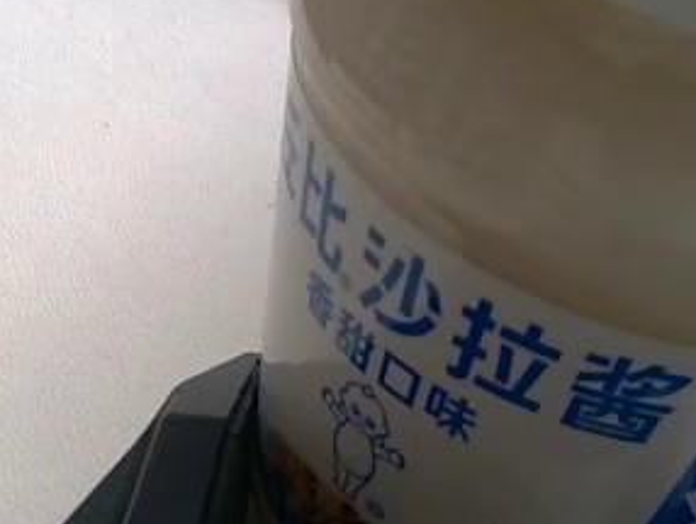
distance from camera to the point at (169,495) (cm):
7.5
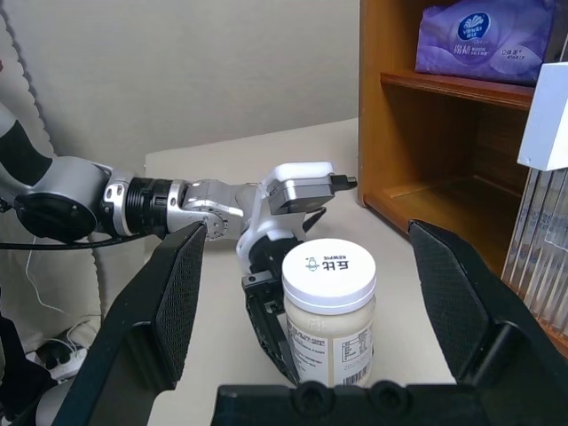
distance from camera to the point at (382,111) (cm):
40.8
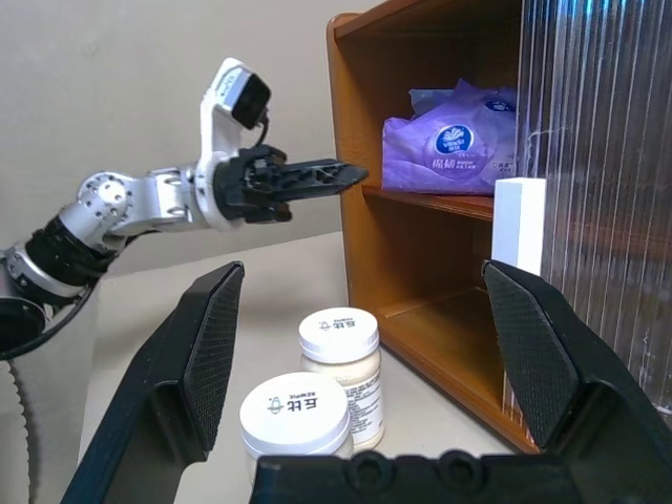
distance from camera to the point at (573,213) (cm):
22.0
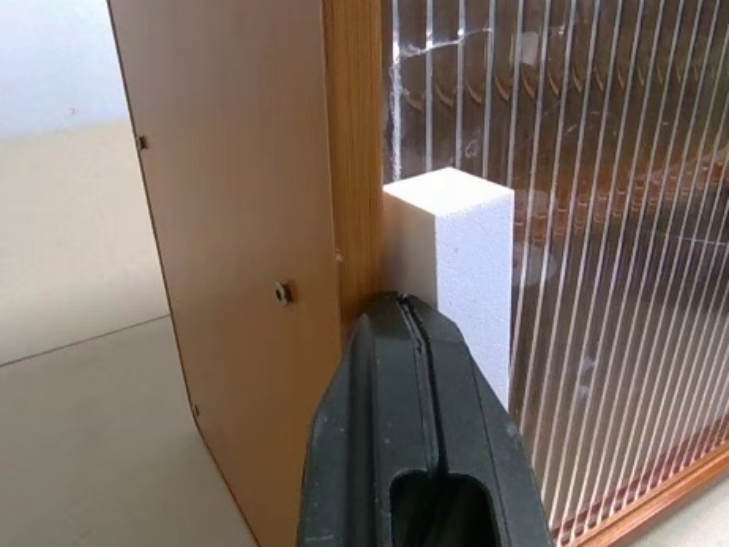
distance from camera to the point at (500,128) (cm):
11.7
